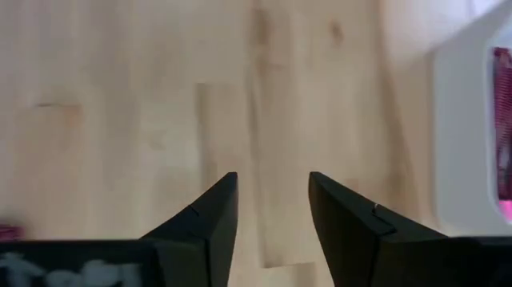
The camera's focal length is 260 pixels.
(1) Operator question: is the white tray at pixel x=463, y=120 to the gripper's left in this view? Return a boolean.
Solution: false
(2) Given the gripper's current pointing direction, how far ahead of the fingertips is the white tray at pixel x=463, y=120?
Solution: 10.2 centimetres
